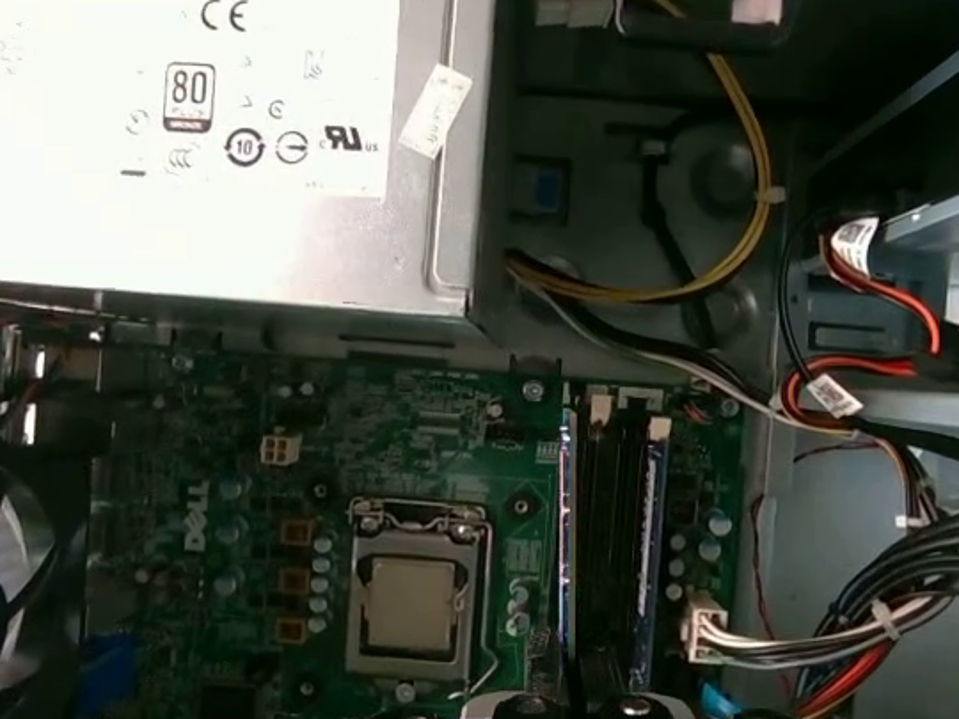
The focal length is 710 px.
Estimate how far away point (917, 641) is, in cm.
28.2
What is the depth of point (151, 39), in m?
0.120
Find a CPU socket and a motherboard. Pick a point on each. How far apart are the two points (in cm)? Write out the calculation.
CPU socket: at (418, 586), depth ≈ 25.6 cm
Motherboard: at (324, 533), depth ≈ 26.0 cm
Offset across the image ≈ 4.0 cm
Depth offset = 26.0 - 25.6 = 0.4 cm
Total distance = sqrt(offset across the image^2 + depth offset^2) = sqrt(4.0^2 + 0.4^2) = 4.0 cm
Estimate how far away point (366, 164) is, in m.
0.120
